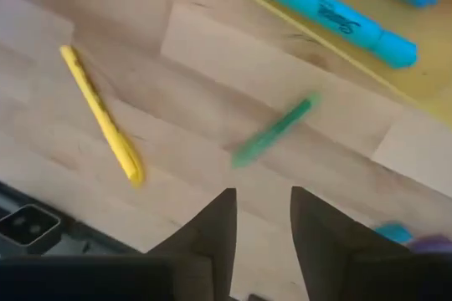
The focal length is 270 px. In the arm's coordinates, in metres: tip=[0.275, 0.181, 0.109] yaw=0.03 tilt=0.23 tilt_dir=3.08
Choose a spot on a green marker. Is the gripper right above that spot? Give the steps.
Green marker: pixel (274, 131)
Where the gripper would land: (287, 127)
Offset right in the picture ≈ -0.009 m
Offset up in the picture ≈ -0.004 m
Picture right, in the arm's axes = (cos(yaw), sin(yaw)) = (cos(0.03), sin(0.03)) = (1.000, 0.030)
Picture up, in the arm's axes = (-sin(yaw), cos(yaw)) = (-0.030, 1.000)
Move = offset right · picture right + offset up · picture up = -0.009 · (1.000, 0.030) + (-0.004) · (-0.030, 1.000) = (-0.009, -0.004) m
Target = tip + move = (0.275, 0.181) + (-0.009, -0.004) = (0.266, 0.177) m
Distance to move = √((-0.009)² + (-0.004)²) = 0.010 m
Lined up (within 0.02 m)? 0.010 < 0.02, so yes
